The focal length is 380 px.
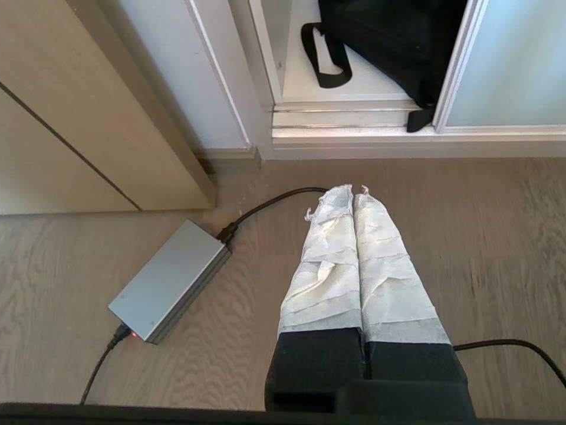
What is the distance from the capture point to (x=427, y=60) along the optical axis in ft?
2.437

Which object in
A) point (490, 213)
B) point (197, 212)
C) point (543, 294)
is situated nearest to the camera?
point (543, 294)

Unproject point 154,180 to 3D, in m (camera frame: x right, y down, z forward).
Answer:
(-0.232, -0.057, 0.715)

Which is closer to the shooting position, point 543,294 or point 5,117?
point 5,117

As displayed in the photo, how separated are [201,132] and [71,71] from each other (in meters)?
0.312

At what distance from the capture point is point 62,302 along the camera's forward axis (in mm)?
818

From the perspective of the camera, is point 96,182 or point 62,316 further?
point 62,316

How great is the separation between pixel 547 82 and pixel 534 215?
261 mm

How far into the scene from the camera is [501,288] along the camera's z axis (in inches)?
26.86

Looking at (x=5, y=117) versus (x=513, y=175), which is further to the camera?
(x=513, y=175)

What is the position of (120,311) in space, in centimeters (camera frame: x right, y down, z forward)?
(-29.7, 18.3, 72.3)

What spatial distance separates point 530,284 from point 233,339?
0.566 meters

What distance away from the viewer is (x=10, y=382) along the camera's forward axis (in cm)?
76.4

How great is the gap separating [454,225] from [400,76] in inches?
12.72

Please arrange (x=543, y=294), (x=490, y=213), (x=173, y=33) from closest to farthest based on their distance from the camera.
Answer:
(x=173, y=33) → (x=543, y=294) → (x=490, y=213)

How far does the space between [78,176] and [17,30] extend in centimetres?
32.2

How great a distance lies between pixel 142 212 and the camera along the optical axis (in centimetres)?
87.9

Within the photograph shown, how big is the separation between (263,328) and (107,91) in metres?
0.470

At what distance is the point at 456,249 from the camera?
28.71 inches

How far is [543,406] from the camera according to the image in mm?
591

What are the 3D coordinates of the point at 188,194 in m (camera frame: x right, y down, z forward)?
(-0.182, -0.035, 0.763)

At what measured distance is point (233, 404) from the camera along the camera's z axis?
26.30 inches

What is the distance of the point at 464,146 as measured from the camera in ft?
2.557
